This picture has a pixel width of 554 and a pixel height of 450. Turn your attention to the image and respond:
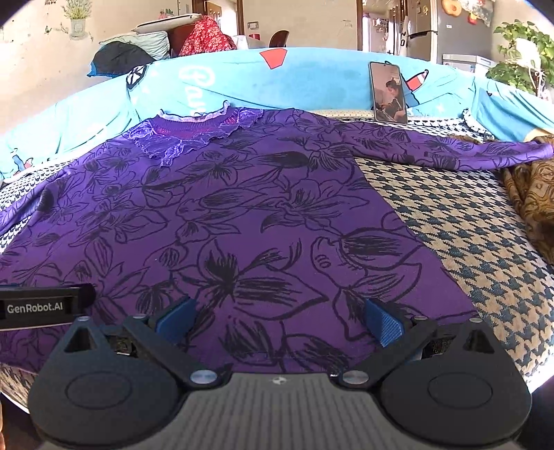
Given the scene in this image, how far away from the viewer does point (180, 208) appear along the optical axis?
250mm

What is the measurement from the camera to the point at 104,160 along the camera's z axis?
0.377 m

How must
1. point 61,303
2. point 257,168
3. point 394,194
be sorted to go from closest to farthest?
point 61,303 → point 394,194 → point 257,168

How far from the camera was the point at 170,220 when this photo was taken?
0.234 meters

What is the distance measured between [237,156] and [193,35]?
1.350m

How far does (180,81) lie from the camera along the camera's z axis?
471mm

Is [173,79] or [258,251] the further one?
[173,79]

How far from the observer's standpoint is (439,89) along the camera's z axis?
480mm

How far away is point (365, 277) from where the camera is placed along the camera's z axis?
16.2 centimetres

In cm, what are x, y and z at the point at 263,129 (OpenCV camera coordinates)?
(-2.5, -18.7, 40.9)

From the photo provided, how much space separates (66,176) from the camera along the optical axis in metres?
0.322

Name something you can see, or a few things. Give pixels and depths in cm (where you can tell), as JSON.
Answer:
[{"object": "phone", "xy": [387, 91], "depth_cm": 47.0}, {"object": "brown patterned cloth", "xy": [529, 200]}, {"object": "blue cushion wall", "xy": [311, 75], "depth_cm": 48.3}]

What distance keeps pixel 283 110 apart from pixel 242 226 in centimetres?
33.6

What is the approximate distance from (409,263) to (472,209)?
0.143 metres

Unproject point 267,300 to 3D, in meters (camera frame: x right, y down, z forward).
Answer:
(-0.007, 0.037, 0.155)

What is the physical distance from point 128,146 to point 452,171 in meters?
0.561

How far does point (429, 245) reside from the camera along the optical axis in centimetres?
18.7

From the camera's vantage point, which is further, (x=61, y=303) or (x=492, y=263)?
(x=492, y=263)
